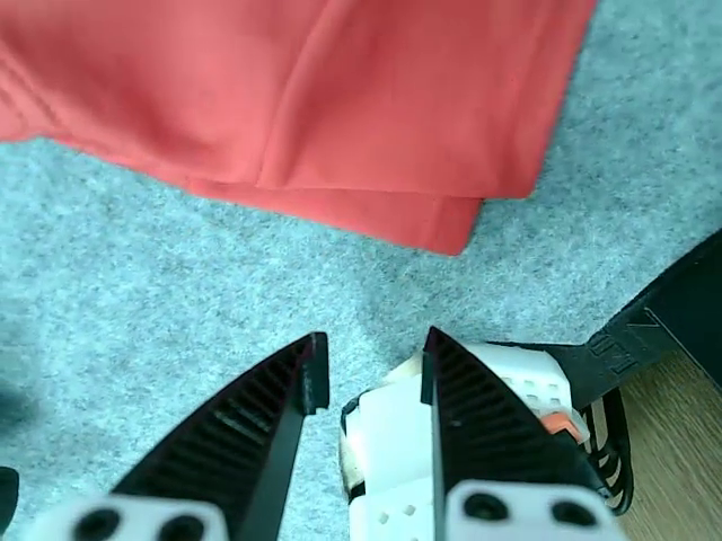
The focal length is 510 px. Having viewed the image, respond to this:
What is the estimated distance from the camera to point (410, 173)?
0.180 metres

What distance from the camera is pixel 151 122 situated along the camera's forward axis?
158mm

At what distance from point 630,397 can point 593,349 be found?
0.463 feet

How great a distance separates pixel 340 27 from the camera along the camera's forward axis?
0.497ft

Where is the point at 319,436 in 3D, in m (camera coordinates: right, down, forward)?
(-0.013, 0.083, 0.249)

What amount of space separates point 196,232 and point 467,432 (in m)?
0.138

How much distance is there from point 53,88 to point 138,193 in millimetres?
48

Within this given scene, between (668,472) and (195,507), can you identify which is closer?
(195,507)

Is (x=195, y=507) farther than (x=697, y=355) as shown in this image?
No

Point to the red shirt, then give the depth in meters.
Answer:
(339, 103), 0.164 meters

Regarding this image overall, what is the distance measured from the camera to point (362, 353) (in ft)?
0.743

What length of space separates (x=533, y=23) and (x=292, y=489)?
0.767 feet

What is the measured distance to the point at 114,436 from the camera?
9.64 inches

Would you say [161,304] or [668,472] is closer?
[161,304]

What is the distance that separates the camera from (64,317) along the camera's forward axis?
0.696 feet

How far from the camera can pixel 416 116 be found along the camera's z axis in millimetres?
170

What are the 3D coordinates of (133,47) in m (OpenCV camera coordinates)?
(-0.062, -0.063, 0.150)

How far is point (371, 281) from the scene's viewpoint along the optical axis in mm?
209
